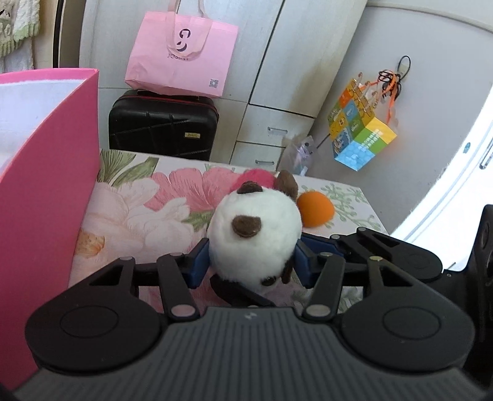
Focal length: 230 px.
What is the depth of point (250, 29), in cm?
67.8
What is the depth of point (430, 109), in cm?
46.2
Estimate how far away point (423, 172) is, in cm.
49.3
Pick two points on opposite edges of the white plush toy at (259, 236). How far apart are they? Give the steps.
Real size ≈ 5.8 cm
Edges: (209, 244), (301, 231)
Size in pixels = √((301 - 209)² + (244 - 231)²) = 93 px
